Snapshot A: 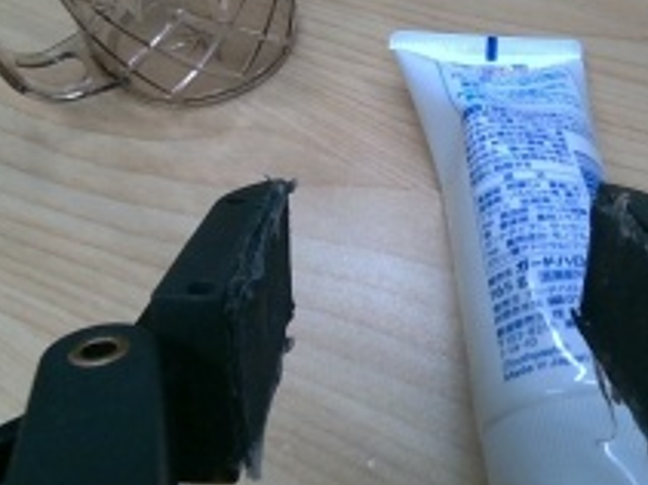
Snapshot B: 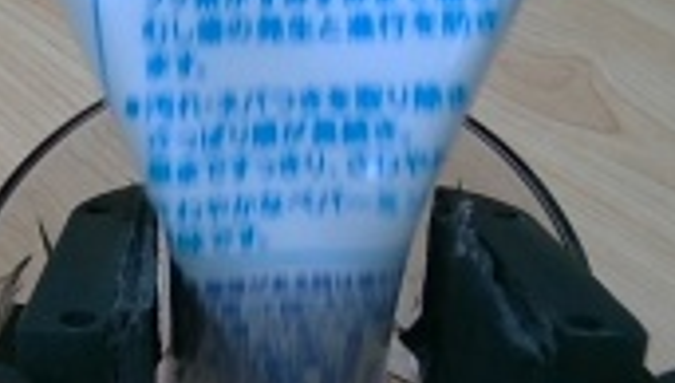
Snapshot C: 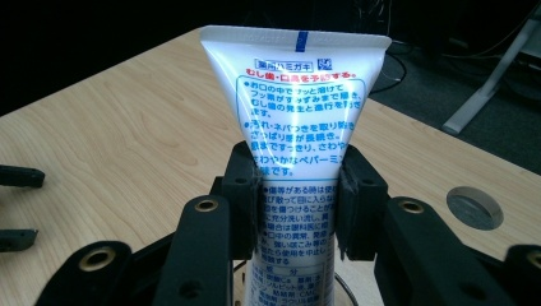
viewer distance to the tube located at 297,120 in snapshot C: 8.3 cm
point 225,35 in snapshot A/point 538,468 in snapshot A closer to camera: point 538,468 in snapshot A
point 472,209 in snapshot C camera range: 28.3 cm
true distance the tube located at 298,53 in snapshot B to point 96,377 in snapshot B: 3.2 cm
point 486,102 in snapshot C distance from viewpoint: 135.2 cm
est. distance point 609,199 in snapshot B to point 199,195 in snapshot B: 18.1 cm
